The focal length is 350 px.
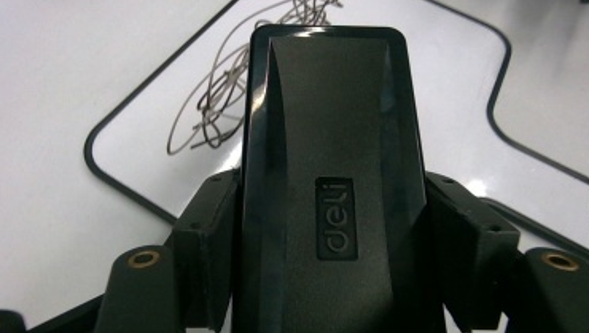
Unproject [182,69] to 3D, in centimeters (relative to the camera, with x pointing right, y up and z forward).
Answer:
(-5.9, 5.1, 18.4)

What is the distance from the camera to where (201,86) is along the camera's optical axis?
0.588ft

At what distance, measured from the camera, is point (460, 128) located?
7.06 inches

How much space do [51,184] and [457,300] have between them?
0.539 feet

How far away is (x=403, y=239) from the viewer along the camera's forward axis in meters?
0.076

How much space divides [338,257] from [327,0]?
19.1cm

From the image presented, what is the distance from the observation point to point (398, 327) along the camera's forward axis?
0.069 metres

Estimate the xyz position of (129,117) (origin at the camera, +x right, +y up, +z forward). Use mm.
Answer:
(-80, 24, 168)

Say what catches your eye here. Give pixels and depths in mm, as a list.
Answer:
- eraser [335,141]: 85 mm
- scribble [231,94]: 178 mm

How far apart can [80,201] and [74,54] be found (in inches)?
3.52

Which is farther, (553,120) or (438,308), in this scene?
(553,120)

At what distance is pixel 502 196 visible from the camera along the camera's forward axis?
0.530 feet

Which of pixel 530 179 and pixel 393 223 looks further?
pixel 530 179

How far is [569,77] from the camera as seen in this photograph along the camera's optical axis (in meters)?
0.207

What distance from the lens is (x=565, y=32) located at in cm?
22.7

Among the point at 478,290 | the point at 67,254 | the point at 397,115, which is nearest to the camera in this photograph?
the point at 478,290

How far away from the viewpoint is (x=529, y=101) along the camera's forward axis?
0.195 meters

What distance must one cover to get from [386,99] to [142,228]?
11.3 centimetres
